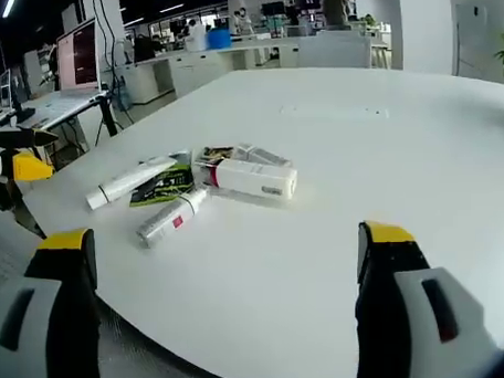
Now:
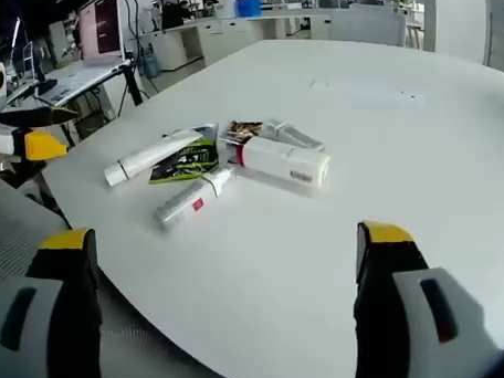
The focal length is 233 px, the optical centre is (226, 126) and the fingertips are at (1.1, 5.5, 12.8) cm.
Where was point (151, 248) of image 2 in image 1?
[137, 263]
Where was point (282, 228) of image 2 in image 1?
[258, 238]
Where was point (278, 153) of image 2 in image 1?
[249, 172]
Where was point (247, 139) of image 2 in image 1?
[219, 161]
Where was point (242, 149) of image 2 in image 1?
[215, 170]
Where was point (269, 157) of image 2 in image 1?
[241, 176]
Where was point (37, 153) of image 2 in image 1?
[24, 173]
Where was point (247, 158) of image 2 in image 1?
[220, 178]
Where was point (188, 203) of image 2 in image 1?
[168, 221]
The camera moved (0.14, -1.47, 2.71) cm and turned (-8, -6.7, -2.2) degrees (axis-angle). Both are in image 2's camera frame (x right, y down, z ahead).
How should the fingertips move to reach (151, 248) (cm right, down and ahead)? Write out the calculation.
In image 1: (137, 263)
Lens distortion: too large to triangulate
Depth by eye ≈ 24.3 cm
Right of the camera ≈ -8.9 cm
Down from the camera ≈ 14.7 cm
Offset = (right, down, depth) − fingertips = (-8.9, 14.7, 24.3) − (1.1, 5.5, 12.8) = (-10.0, 9.2, 11.5) cm
Between the fingers? no
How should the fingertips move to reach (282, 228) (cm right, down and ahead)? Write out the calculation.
In image 1: (258, 238)
Lens distortion: too large to triangulate
Depth by eye ≈ 24.0 cm
Right of the camera ≈ 6.3 cm
Down from the camera ≈ 11.5 cm
Offset = (right, down, depth) − fingertips = (6.3, 11.5, 24.0) − (1.1, 5.5, 12.8) = (5.2, 6.0, 11.2) cm
Between the fingers? no
